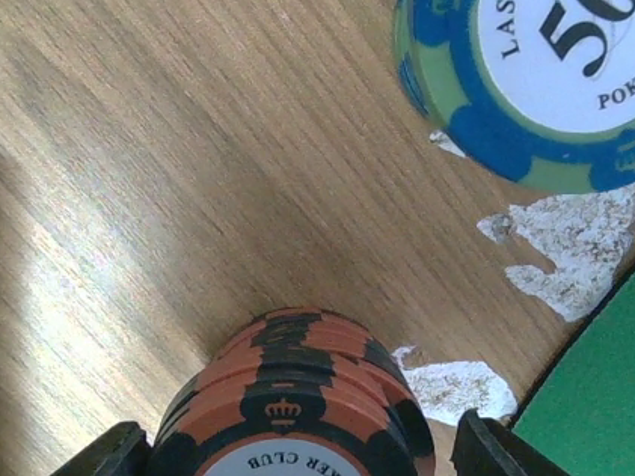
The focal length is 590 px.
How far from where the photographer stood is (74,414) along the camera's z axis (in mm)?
117

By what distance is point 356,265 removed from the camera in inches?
4.55

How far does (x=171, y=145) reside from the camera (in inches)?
4.24

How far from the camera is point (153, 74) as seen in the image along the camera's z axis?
10.5 centimetres

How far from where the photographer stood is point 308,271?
11.5 cm

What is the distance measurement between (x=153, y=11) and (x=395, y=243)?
61mm

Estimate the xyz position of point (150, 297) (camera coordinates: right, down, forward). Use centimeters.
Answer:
(-3.2, 1.2, 11.3)

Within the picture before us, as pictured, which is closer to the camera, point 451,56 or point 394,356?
point 451,56

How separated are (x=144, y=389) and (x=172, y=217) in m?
0.036

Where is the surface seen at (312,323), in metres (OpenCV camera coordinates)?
(-0.001, 0.015, 0.105)

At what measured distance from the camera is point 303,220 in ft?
0.370

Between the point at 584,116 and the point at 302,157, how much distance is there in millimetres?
54

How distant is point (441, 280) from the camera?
11.8cm

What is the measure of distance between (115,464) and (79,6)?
0.249ft

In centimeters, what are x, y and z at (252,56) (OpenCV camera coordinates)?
(-1.2, -3.2, 10.6)

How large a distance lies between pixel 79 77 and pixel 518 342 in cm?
9.9

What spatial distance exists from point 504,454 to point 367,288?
0.045 m

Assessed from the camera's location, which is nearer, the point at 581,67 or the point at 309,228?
the point at 581,67

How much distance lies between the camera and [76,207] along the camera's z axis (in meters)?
0.108

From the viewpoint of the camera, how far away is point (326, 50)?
10.7 centimetres

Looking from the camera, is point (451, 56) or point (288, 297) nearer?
point (451, 56)
